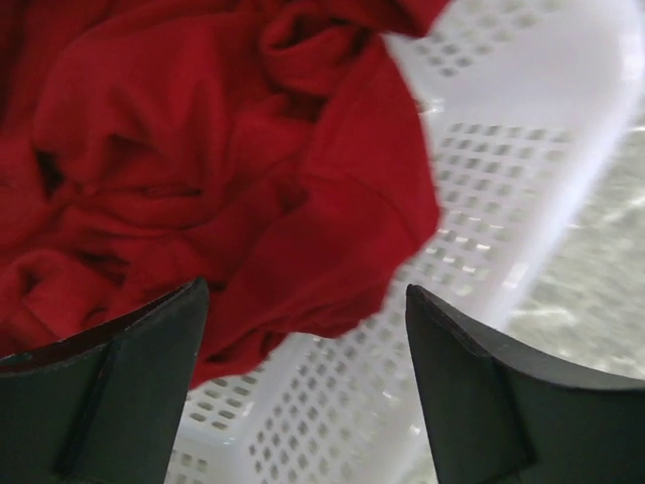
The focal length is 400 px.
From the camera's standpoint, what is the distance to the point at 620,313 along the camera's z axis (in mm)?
325

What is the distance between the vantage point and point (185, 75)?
150 mm

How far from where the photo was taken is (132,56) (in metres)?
0.144

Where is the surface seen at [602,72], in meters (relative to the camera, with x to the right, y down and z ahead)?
(0.121, -0.074, 0.168)

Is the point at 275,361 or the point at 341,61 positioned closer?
the point at 341,61

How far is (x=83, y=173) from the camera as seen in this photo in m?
0.160

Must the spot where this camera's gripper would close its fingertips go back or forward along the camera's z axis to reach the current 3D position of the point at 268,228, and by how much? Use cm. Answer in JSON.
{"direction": "forward", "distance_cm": 2.7}

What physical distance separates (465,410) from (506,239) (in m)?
0.111

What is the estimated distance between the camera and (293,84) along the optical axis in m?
0.180

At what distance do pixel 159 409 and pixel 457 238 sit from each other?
15.3cm

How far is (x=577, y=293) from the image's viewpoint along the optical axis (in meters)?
0.312

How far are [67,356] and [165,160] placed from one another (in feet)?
0.369

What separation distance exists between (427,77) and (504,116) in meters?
0.055

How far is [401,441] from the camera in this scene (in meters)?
0.176

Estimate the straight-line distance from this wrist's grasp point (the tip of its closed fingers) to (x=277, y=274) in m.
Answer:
0.027

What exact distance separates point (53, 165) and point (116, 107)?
47mm

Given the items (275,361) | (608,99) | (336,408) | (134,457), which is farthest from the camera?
(275,361)

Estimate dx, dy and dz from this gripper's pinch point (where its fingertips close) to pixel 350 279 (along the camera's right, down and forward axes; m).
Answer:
(0.019, -0.002, 0.026)

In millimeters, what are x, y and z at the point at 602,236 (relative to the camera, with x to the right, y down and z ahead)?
(221, -6, 306)

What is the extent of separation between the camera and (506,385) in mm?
67

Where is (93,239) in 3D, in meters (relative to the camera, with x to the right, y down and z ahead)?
(-0.117, -0.003, 0.201)

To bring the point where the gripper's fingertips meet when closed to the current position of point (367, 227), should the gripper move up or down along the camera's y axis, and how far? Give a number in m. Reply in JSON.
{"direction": "up", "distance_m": 0.025}

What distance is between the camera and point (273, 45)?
0.173 meters

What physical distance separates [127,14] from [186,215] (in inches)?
3.49

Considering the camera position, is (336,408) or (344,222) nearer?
(344,222)

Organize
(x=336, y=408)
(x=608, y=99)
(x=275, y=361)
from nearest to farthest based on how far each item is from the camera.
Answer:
(x=608, y=99)
(x=336, y=408)
(x=275, y=361)

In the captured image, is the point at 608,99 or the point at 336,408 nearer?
the point at 608,99
